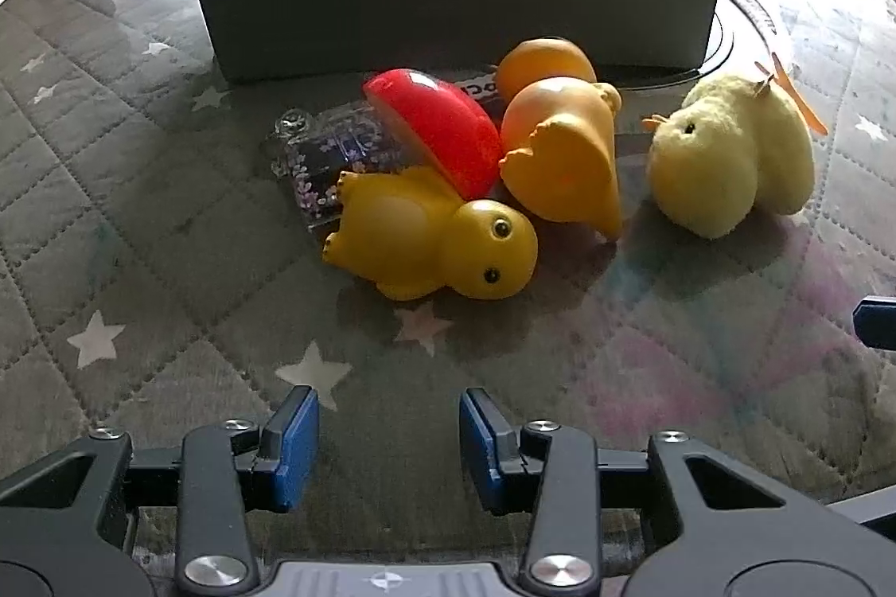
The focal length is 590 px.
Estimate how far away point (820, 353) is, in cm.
17.7
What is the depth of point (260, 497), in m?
0.097
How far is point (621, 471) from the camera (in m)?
0.089
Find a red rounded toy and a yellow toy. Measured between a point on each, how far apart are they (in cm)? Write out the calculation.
Red rounded toy: pixel (422, 109), depth ~ 19.4 cm
Yellow toy: pixel (409, 235), depth ~ 19.0 cm
Offset across the image ~ 4.3 cm
Depth offset = 19.4 - 19.0 = 0.4 cm
Distance = sqrt(offset across the image**2 + depth offset**2) = sqrt(4.3**2 + 0.4**2) = 4.3 cm
